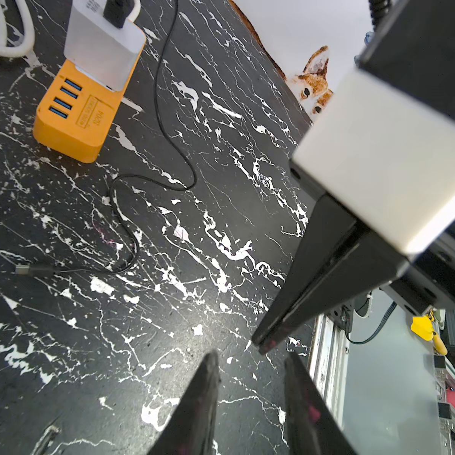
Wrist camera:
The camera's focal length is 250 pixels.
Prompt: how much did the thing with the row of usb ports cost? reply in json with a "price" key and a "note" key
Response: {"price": null, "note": "can't tell the price from a photo"}

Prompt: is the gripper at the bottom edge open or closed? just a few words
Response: open, with a gap between the fingers

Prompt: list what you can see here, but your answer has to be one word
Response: electronics

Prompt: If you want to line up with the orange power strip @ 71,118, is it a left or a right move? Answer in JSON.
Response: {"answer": "left"}

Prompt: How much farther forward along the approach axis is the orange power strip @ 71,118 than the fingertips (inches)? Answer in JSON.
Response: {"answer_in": 6}

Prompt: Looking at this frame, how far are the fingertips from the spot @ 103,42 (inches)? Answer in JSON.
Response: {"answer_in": 10}

